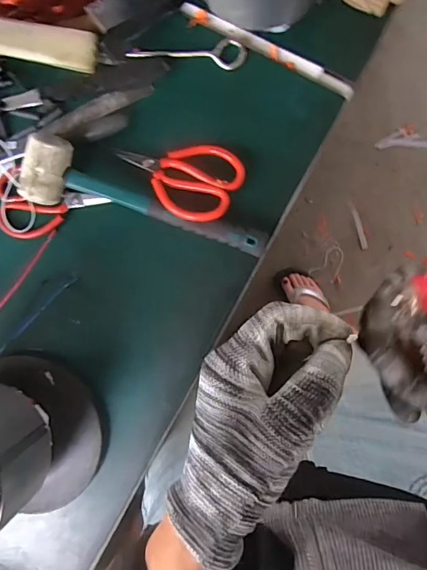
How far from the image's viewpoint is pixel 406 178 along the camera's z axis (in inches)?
46.72

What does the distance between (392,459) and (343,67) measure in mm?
433

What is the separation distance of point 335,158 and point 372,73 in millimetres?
217

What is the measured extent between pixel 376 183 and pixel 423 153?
5.64 inches

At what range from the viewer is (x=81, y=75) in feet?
1.72

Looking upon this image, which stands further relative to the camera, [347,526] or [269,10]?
[269,10]

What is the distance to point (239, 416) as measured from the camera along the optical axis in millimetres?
216

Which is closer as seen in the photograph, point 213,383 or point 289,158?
point 213,383

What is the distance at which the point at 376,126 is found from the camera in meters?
1.16

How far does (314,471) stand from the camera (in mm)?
356

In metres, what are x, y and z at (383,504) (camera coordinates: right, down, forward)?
(0.116, 0.149, 0.305)

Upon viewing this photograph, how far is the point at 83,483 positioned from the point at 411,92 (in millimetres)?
1154

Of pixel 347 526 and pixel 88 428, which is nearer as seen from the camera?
pixel 347 526

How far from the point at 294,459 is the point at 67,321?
40.4 centimetres

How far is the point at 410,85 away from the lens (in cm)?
113.8

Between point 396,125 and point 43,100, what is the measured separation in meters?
0.95

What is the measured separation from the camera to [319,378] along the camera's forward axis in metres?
0.22

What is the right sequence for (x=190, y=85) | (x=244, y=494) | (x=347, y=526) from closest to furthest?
(x=244, y=494), (x=347, y=526), (x=190, y=85)

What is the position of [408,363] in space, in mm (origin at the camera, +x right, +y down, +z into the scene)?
(109, 44, 249)

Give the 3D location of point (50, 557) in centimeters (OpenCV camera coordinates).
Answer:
(-20.9, 34.9, 57.3)

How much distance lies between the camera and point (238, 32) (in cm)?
50.5

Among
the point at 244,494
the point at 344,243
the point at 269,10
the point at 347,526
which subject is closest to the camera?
the point at 244,494

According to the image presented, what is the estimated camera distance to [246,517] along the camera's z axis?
0.691 feet
